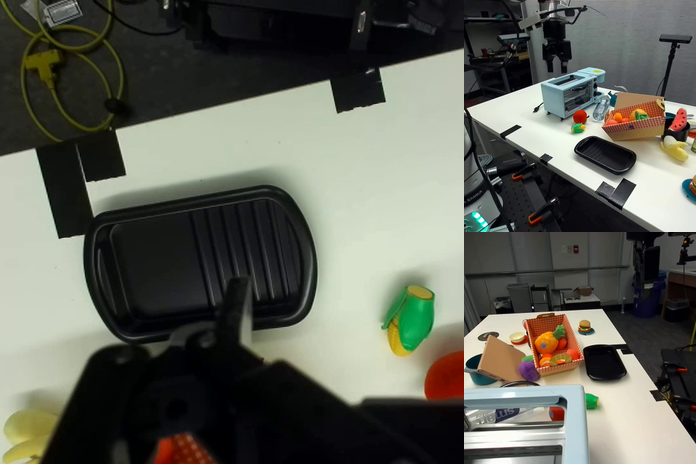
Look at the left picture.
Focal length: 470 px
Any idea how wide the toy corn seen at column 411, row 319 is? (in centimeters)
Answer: 4.6cm.
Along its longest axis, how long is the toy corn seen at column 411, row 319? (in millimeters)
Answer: 72mm.
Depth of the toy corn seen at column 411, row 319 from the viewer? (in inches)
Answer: 18.5in.
